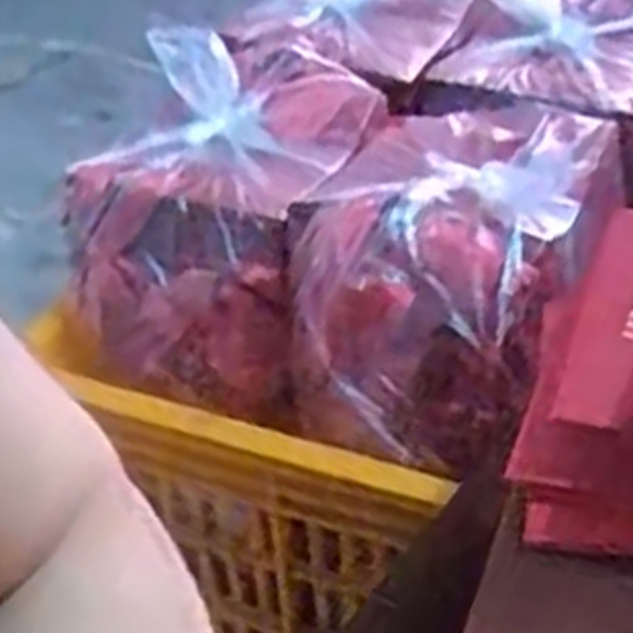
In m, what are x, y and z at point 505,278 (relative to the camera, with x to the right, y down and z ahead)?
(0.091, -0.018, 0.613)

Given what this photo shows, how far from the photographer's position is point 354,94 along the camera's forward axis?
31.15 inches

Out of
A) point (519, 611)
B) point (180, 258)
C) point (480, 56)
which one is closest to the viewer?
point (519, 611)

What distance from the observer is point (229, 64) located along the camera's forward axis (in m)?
0.80

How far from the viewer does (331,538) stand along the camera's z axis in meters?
0.69

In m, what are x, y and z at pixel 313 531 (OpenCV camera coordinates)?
(-0.002, 0.119, 0.700)

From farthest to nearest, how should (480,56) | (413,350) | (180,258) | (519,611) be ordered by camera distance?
(480,56) > (180,258) > (413,350) > (519,611)

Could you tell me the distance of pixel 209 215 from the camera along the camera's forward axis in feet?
2.26

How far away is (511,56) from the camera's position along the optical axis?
0.83 m

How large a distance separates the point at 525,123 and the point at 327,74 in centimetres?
13.6

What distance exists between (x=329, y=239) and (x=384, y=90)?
211 millimetres

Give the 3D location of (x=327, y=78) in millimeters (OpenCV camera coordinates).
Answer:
(7, -143, 779)

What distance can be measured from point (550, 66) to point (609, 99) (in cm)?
4.6

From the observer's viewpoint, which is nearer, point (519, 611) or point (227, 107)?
point (519, 611)

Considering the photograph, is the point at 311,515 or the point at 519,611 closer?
the point at 519,611

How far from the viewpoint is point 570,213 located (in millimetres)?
658

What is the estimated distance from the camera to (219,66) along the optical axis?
30.71 inches

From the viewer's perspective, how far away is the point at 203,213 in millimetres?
691

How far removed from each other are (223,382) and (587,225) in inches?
8.33

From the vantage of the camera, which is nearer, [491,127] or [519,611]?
[519,611]

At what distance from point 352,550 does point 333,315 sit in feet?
0.45

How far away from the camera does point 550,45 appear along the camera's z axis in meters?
0.85

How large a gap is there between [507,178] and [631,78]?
206 millimetres
